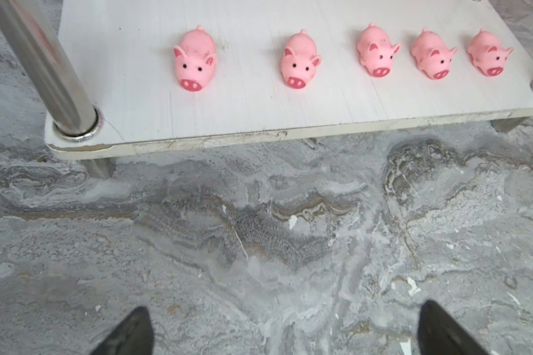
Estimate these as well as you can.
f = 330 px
Hauling the pink pig at (194, 54) over to the neighbour pig at (377, 50), which side of the pink pig at (194, 54) is the trailing side, left or right?
Answer:
left
If you sort the neighbour pig at (377, 50) and the pink pig at (194, 54) by negative x ascending, which is at index 0, the pink pig at (194, 54) or the neighbour pig at (377, 50)?
Answer:
the neighbour pig
